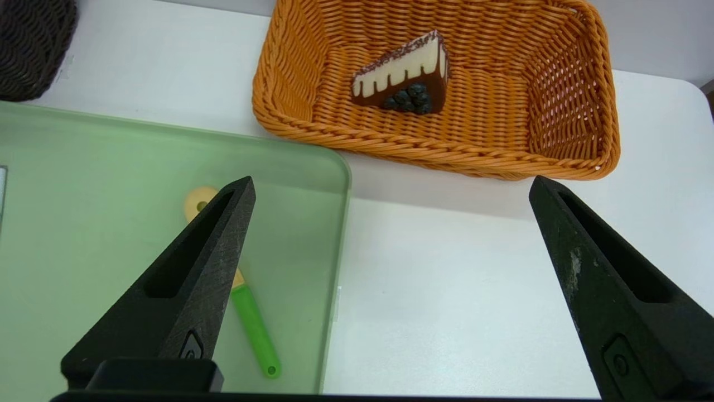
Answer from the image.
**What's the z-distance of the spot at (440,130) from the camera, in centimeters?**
36.7

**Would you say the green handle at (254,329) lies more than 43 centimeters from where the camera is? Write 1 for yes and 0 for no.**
0

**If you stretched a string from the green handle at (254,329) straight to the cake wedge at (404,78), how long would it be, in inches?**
9.9

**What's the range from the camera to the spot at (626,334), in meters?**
0.072

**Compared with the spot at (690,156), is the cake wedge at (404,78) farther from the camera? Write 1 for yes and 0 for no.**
0

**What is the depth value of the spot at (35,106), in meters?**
0.345

